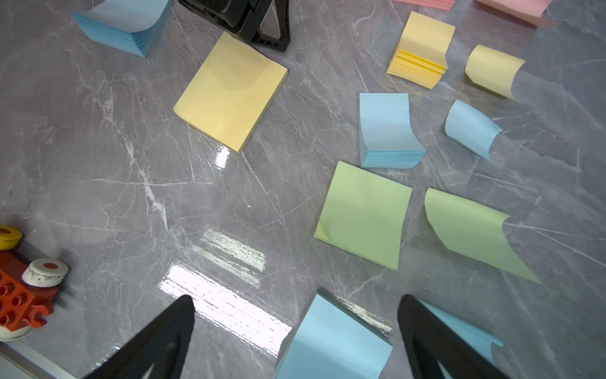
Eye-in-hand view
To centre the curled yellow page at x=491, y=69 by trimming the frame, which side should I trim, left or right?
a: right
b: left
b
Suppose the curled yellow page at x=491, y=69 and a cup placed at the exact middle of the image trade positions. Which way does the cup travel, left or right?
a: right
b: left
a
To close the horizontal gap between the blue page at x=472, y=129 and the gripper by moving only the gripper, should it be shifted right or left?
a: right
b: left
a
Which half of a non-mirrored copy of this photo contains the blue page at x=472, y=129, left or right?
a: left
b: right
b
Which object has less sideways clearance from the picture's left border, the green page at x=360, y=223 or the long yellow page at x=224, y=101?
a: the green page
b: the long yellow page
b
